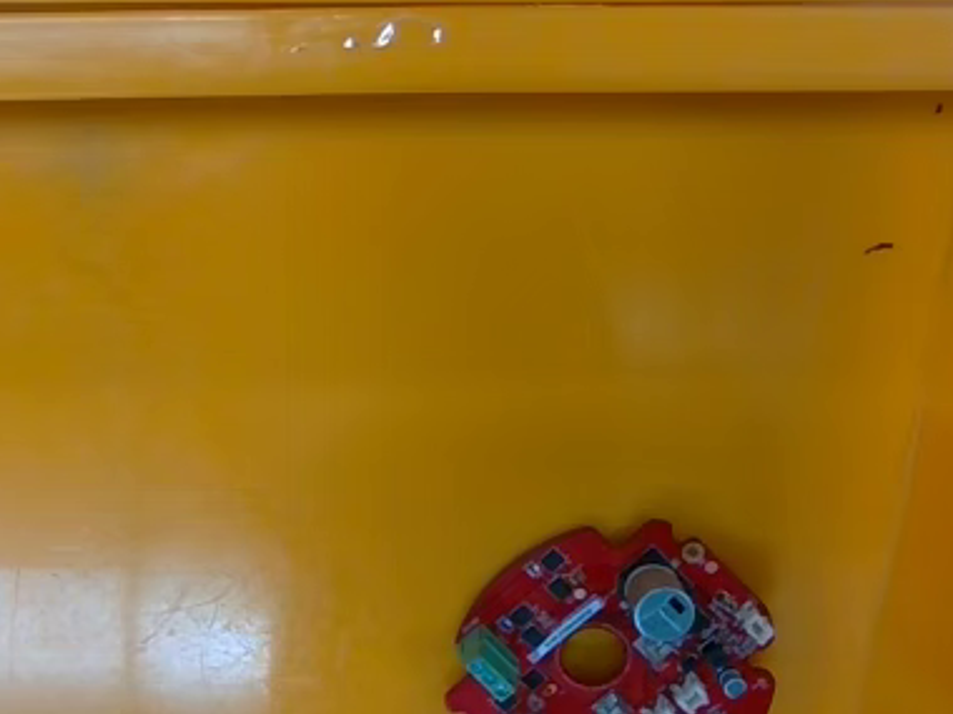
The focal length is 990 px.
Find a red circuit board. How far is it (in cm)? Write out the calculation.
Pixel: (613, 690)
Opposite edges: (457, 678), (769, 646)
Apparent size = sqrt((769 - 457)^2 + (678 - 646)^2) = 314 px
True size ≈ 8.9 cm
Distance = focal length * true size / apparent size = 990 * 8.9 / 314 = 28.1 cm
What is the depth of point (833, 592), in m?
0.29
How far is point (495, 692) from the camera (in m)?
0.28
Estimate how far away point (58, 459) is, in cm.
26.8
